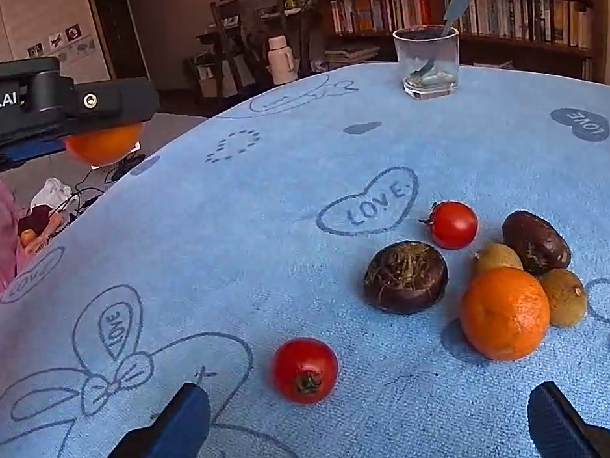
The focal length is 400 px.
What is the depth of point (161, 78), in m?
4.069
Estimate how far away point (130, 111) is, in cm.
12.4
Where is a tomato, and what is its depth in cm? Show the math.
Location: (303, 364)
Edges: (272, 364), (336, 376)
Size in pixels = √((336 - 272)² + (376 - 364)²) = 65 px
Real size ≈ 2.8 cm
Distance from the camera = focal length × real size / size in pixels = 400 × 2.8 / 65 = 17.2 cm
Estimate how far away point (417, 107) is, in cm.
38.7
